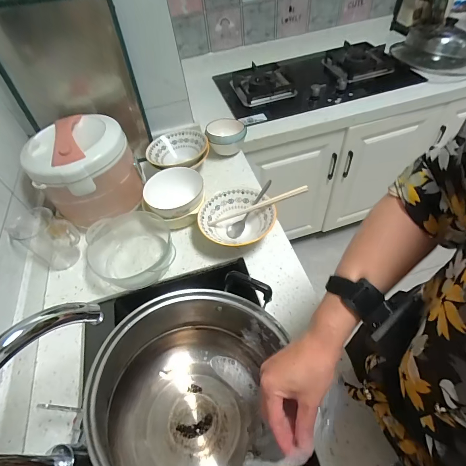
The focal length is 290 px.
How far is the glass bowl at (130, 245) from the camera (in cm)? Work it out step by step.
Opposite edges: (86, 250), (175, 250)
Actual size across the view ≈ 20.9 cm
Size in pixels = 175 - 86 = 89 px
Distance = focal length × actual size / size in pixels = 290 × 20.9 / 89 = 68.1 cm
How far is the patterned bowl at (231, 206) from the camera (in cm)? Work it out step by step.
Opposite edges: (196, 217), (276, 217)
Actual size across the view ≈ 19.3 cm
Size in pixels = 276 - 196 = 80 px
Distance = focal length × actual size / size in pixels = 290 × 19.3 / 80 = 70.0 cm
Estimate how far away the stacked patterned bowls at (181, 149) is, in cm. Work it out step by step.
Opposite edges: (146, 150), (208, 147)
Actual size across the view ≈ 18.9 cm
Size in pixels = √((208 - 146)² + (150 - 147)²) = 62 px
Distance = focal length × actual size / size in pixels = 290 × 18.9 / 62 = 88.4 cm
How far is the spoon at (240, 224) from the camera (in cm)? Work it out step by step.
Opposite edges: (271, 180), (226, 233)
Actual size across the view ≈ 17.0 cm
Size in pixels = √((271 - 226)² + (233 - 180)²) = 70 px
Distance = focal length × actual size / size in pixels = 290 × 17.0 / 70 = 70.4 cm
